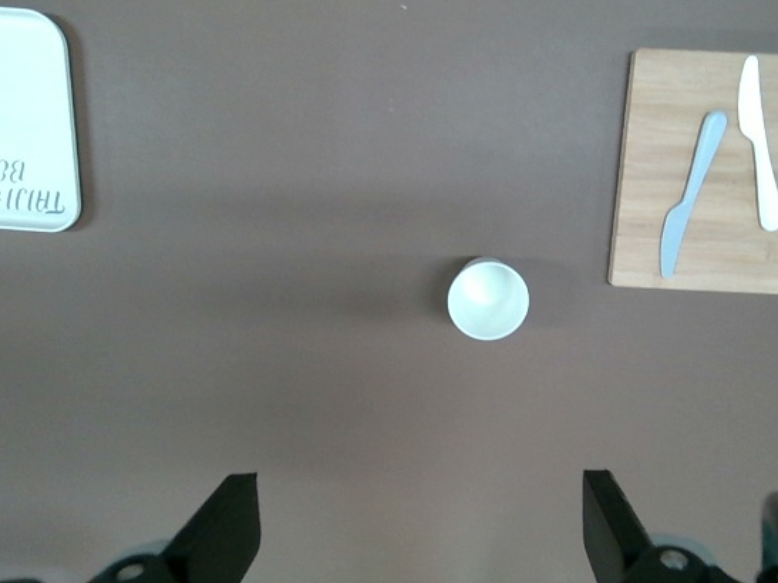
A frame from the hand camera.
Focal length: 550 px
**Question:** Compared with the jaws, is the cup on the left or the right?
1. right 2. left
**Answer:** 1

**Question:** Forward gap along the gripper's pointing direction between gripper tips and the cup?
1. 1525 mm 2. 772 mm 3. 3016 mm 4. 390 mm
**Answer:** 4

